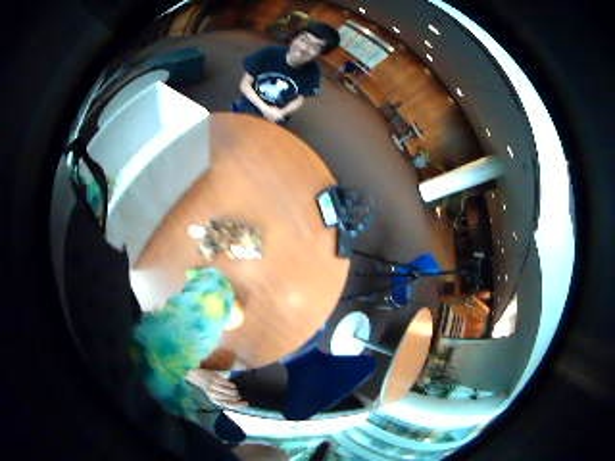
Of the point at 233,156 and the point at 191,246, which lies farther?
the point at 233,156

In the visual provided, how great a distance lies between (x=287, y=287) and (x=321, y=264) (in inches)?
5.70

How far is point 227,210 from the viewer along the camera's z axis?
391 millimetres

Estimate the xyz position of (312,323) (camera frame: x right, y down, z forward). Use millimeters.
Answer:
(0, 336, 416)

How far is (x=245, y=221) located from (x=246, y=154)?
251 millimetres

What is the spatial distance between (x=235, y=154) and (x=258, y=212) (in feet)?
0.768

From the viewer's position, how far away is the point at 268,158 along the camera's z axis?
499 mm

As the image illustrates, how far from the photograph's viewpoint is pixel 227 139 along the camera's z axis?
446mm

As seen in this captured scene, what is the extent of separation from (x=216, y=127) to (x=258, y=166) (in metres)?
0.254

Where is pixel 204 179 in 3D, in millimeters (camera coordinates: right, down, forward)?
(-341, -135, 383)

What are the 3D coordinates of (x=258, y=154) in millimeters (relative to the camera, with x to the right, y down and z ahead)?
(-197, -249, 485)

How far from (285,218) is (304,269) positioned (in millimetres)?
182

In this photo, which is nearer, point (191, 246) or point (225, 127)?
point (191, 246)

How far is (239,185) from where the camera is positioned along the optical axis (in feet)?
1.398

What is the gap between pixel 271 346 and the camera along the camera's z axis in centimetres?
33.1

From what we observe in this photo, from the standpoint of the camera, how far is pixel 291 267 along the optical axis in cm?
44.2

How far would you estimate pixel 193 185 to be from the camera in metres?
0.364

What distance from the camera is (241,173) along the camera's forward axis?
17.27 inches

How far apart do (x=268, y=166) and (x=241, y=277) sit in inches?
14.97

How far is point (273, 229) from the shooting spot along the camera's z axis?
44.4cm
